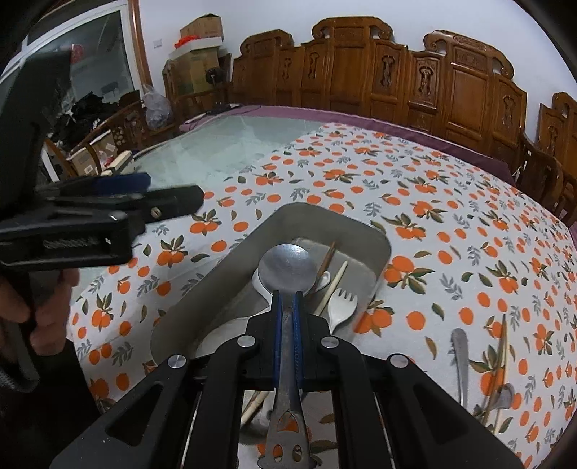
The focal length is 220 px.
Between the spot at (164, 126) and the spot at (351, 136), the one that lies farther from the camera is the spot at (164, 126).
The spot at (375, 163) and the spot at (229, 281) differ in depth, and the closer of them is the spot at (229, 281).
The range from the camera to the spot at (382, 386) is 63mm.
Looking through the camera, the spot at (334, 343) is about 78mm away.
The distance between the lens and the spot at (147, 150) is 610mm.
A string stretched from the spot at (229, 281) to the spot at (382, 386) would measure 170mm.
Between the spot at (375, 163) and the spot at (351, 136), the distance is 169mm.
